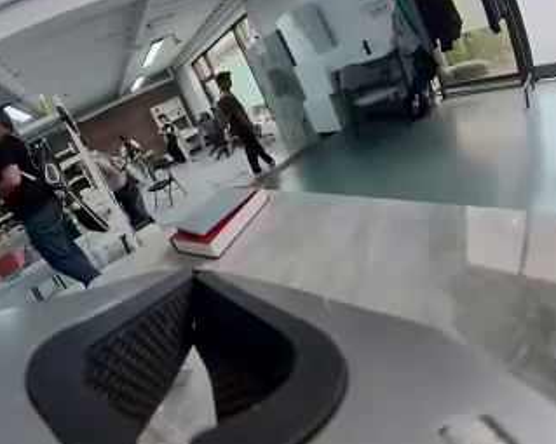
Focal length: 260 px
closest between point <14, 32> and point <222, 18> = point <14, 32>
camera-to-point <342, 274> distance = 0.49 m
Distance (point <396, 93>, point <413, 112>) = 0.29 m
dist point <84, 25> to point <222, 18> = 2.72 m
